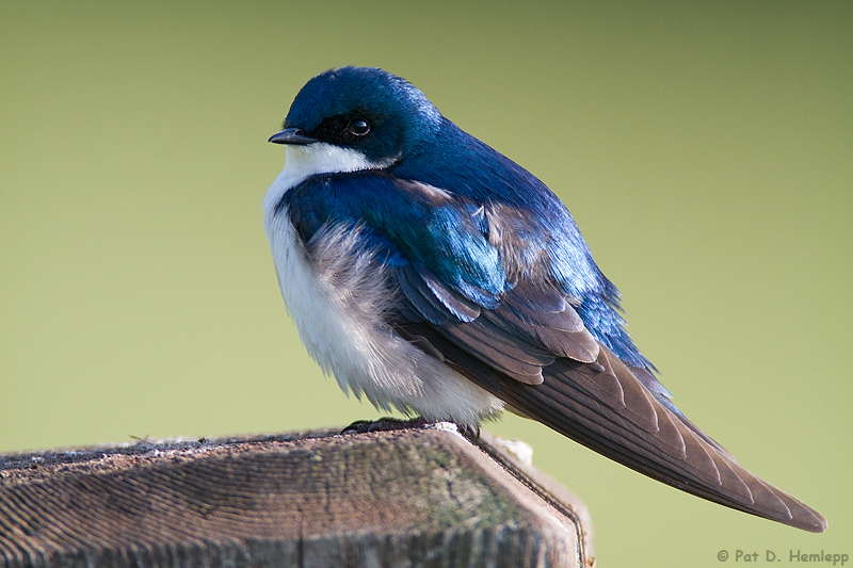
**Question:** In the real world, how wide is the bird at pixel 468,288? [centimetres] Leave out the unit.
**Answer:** 5.1

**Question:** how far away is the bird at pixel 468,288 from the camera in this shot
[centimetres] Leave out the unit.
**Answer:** 24.7

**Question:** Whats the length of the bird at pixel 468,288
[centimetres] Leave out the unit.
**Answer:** 12.5

